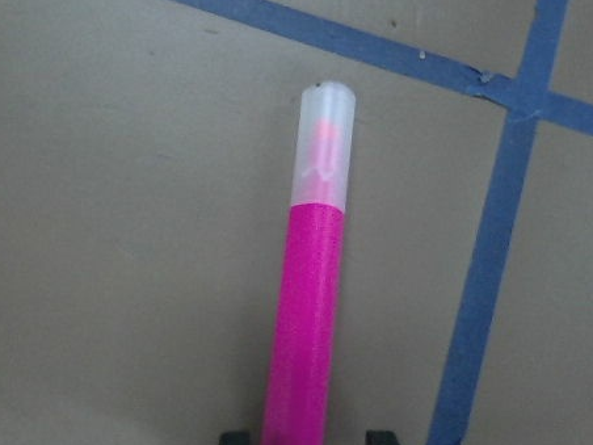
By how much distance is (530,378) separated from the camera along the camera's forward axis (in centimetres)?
17.1

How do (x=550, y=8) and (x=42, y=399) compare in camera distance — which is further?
(x=550, y=8)

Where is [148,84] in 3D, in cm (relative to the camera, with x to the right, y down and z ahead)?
(-4.4, -4.1, 18.1)

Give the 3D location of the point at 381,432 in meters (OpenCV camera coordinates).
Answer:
(0.022, 0.054, 0.155)

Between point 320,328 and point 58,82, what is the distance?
0.10 metres

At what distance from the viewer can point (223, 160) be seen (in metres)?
0.18

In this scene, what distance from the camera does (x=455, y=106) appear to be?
0.19 meters

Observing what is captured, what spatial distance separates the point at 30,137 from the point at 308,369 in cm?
10.3

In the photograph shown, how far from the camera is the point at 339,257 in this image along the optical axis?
16.7cm

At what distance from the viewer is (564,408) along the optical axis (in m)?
0.17

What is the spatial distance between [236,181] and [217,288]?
31mm

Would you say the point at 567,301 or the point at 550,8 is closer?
the point at 567,301

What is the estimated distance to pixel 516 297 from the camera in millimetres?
176

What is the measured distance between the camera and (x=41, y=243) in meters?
0.17

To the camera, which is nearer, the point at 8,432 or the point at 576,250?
the point at 8,432

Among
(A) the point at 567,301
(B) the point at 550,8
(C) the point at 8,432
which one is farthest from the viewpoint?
(B) the point at 550,8

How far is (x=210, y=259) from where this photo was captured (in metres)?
0.17

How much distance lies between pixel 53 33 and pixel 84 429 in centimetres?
11.5

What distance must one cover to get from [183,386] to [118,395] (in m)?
0.02

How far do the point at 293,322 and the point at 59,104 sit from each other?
9.3cm

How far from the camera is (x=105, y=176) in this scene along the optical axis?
6.80 inches

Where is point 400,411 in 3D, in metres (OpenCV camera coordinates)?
(0.028, 0.051, 0.165)

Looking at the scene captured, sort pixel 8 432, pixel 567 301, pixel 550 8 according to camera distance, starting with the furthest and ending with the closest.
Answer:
1. pixel 550 8
2. pixel 567 301
3. pixel 8 432
